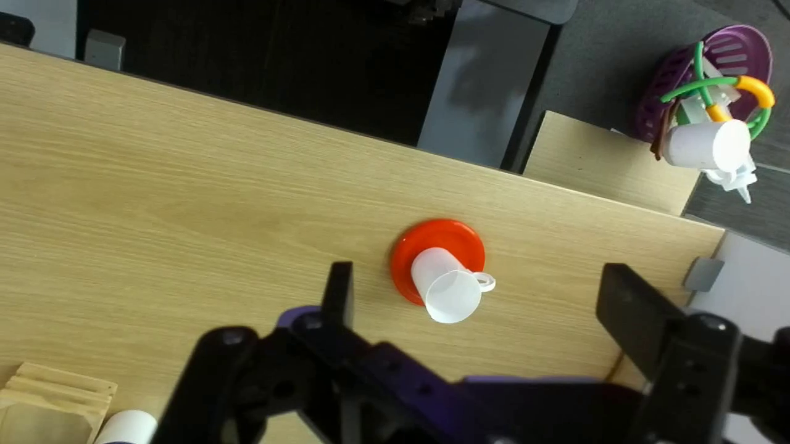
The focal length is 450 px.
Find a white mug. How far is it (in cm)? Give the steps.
Position in the image: (451, 287)
Edges: (411, 268), (477, 306)
Size in the image = √((477 − 411)² + (306 − 268)²) = 76 px
True size ≈ 9.9 cm
Depth = focal length × true size ÷ size in the image = 450 × 9.9 ÷ 76 = 58.6 cm
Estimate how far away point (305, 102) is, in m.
1.20
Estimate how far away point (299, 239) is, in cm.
58.1
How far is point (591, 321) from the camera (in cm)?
73.7
